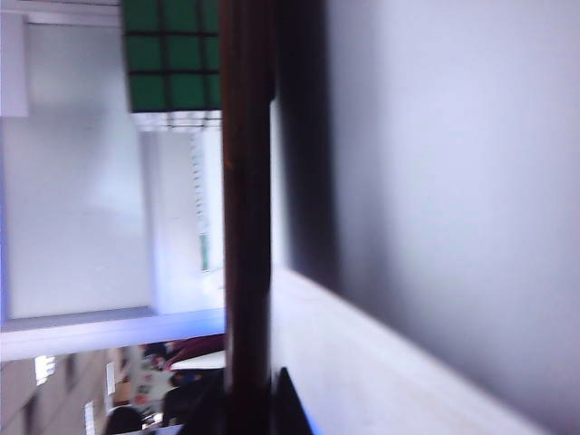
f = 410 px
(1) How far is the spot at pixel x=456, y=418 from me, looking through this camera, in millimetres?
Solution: Roughly 162 millimetres.
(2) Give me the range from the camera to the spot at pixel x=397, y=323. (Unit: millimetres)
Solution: The depth is 201 millimetres.
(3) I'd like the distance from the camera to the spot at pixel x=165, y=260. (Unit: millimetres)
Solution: I'd estimate 760 millimetres.
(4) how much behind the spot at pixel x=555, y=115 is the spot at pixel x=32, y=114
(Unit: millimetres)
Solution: Approximately 626 millimetres.
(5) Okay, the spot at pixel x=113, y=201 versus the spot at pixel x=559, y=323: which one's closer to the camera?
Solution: It's the spot at pixel x=559, y=323.
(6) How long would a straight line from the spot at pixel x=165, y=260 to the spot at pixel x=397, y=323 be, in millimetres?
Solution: About 630 millimetres, straight-line.
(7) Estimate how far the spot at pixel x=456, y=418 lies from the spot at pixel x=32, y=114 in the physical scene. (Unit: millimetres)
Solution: About 818 millimetres apart.
